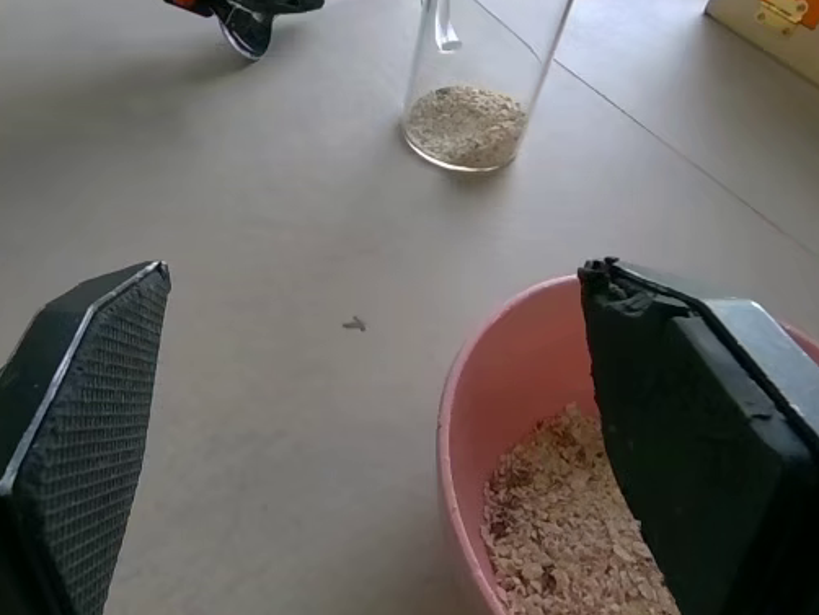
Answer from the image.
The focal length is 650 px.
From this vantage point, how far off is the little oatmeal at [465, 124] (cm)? ~29.1 centimetres.
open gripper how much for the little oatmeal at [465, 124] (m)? ~0.050 metres.
